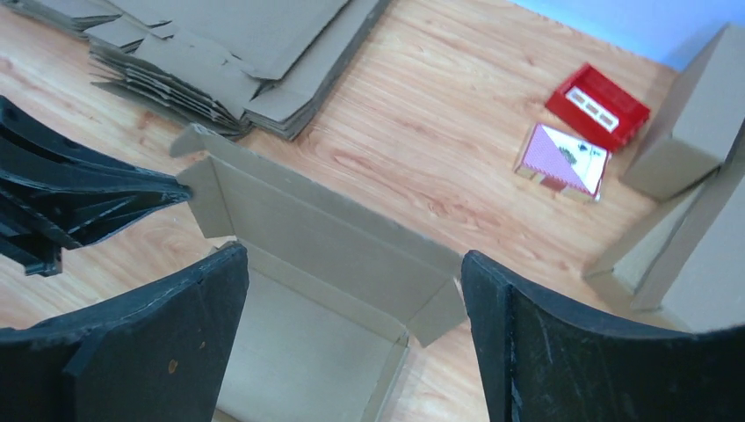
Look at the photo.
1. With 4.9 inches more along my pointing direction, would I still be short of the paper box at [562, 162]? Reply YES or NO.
YES
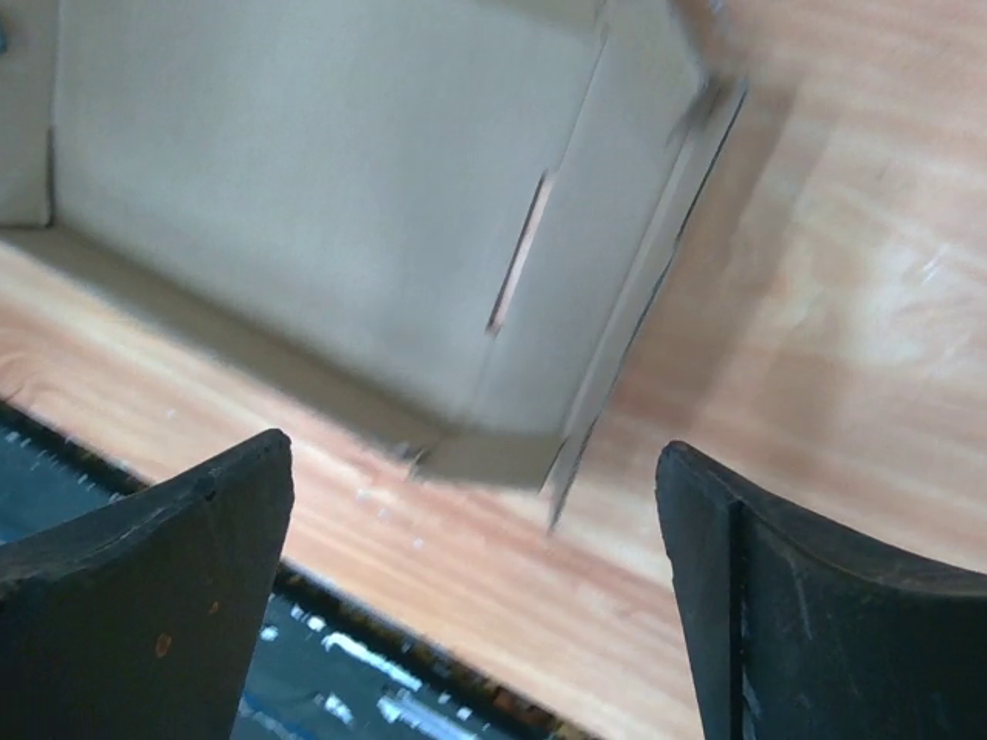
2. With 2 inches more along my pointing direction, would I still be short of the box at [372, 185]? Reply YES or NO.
YES
